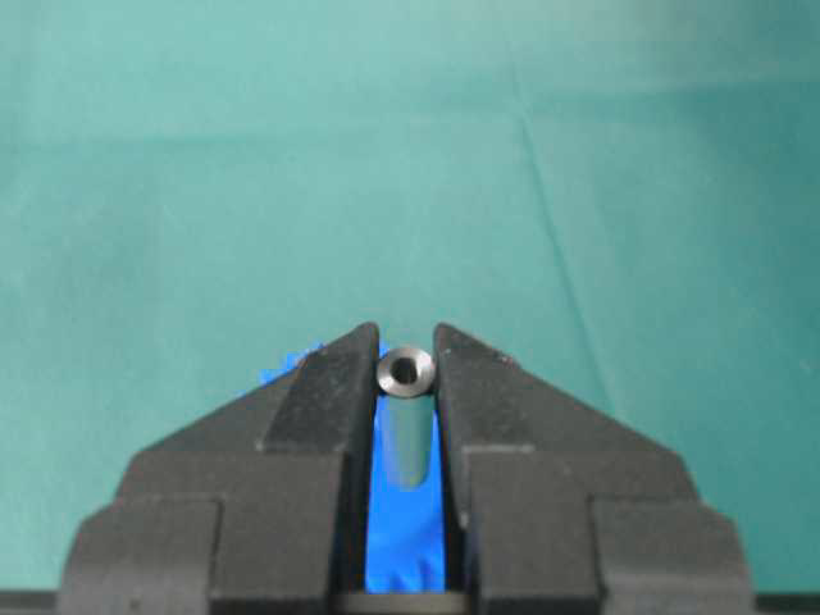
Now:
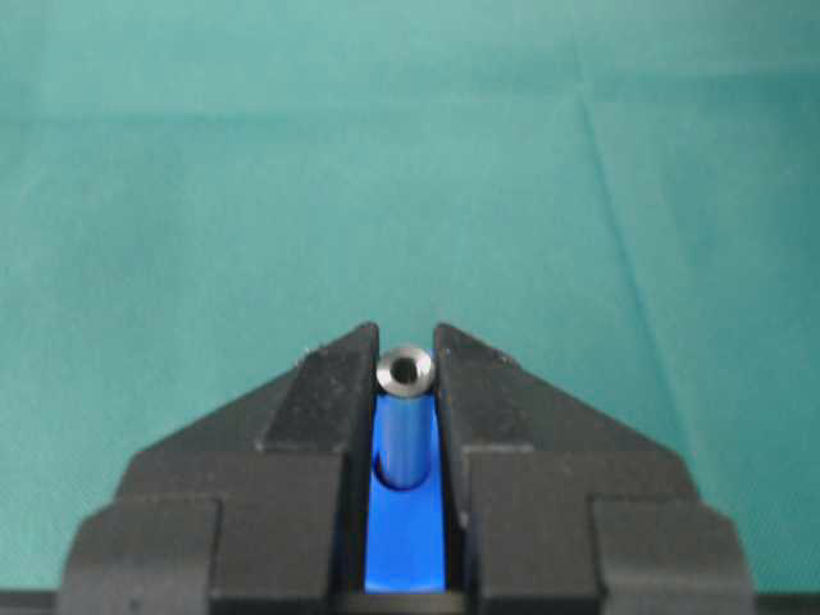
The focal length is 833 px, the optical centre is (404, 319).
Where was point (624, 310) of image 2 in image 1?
[560, 307]
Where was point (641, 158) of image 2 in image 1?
[576, 170]
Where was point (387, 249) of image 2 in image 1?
[347, 257]
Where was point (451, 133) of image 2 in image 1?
[404, 150]
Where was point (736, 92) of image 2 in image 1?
[662, 108]
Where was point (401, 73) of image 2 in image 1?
[358, 96]
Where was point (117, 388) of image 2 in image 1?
[103, 388]
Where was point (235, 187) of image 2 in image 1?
[207, 203]
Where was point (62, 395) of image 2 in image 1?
[53, 395]
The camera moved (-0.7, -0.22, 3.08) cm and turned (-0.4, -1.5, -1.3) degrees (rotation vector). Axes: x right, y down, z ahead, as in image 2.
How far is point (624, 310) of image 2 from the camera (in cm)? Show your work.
In image 1: (560, 307)
Lens distortion: small
With the camera's turn undone = (560, 307) rotated by (0.4, 1.5, 1.3) degrees = (583, 305)
Shift in x = 583 - 624 = -41 px
Pixels from centre = 583 - 404 = 179 px
Depth = (focal length × move right - pixels from centre × move ahead) / shift = (833 × (-0.7) - 179 × 3.08) / (-41) = (-583.1 - 551.32) / (-41) = -1134.42 / (-41) = 27.7 cm
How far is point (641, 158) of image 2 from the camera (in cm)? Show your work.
In image 1: (576, 170)
Lens distortion: small
With the camera's turn undone = (576, 170) rotated by (0.4, 1.5, 1.3) degrees = (603, 167)
Shift in x = 603 - 641 = -38 px
Pixels from centre = 603 - 404 = 199 px
Depth = (focal length × move right - pixels from centre × move ahead) / shift = (833 × (-0.7) - 199 × 3.08) / (-38) = (-583.1 - 612.92) / (-38) = -1196.02 / (-38) = 31.5 cm
